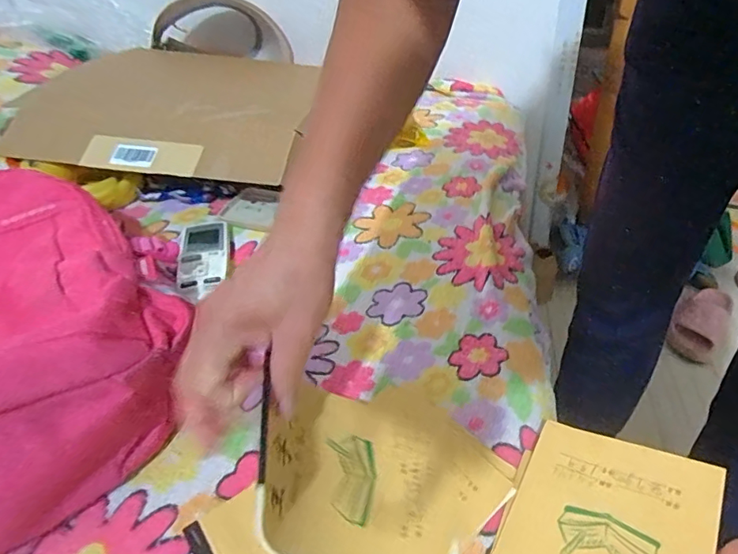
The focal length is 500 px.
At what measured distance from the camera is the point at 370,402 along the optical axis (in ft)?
1.424

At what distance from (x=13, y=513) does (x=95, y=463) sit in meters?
0.046

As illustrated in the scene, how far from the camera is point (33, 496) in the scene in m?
0.354

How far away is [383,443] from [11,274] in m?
0.343

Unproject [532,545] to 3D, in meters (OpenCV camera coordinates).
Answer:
(0.112, 0.181, 0.328)

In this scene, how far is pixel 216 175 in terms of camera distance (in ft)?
2.125

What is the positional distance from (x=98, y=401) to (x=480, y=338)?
0.309 metres

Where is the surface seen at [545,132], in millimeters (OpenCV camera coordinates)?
(373, -302, 992)

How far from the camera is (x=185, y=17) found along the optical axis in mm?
924

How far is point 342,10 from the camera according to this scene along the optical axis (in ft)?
1.094

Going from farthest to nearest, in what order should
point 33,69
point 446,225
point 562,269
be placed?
point 562,269, point 33,69, point 446,225

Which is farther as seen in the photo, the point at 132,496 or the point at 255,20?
the point at 255,20

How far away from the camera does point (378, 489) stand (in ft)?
1.190

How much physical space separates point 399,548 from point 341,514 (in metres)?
0.044

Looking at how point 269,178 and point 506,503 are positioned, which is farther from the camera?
point 269,178

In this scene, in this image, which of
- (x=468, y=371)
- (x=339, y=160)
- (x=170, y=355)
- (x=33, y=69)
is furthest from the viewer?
(x=33, y=69)

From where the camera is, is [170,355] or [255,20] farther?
[255,20]

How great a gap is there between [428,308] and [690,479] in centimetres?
27.7

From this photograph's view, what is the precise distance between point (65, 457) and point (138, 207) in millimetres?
424

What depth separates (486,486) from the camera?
0.357 meters

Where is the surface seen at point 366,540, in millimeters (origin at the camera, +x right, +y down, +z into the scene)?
(1, 171, 335)

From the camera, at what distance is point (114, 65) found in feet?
2.983

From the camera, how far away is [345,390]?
455 millimetres
